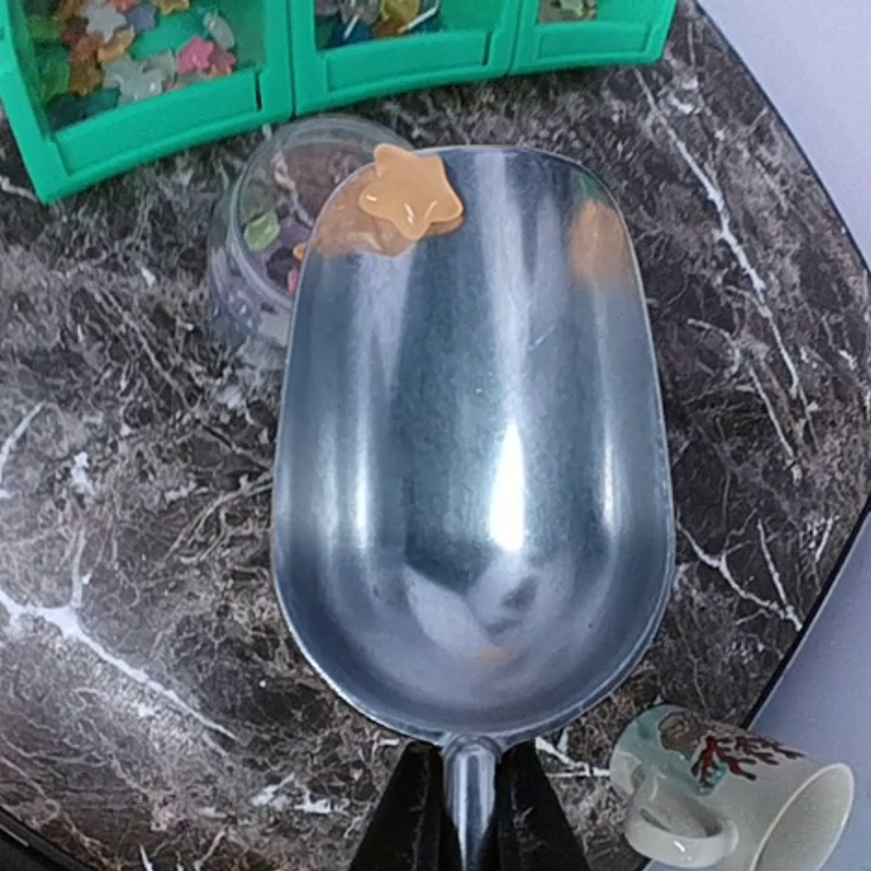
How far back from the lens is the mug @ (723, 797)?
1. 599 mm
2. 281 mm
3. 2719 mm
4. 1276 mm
2.
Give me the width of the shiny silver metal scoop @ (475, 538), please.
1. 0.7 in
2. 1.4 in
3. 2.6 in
3.
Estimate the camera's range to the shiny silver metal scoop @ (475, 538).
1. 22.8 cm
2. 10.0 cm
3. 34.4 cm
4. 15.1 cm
2.
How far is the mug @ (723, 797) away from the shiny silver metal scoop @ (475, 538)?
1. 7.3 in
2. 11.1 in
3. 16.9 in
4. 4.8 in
2.
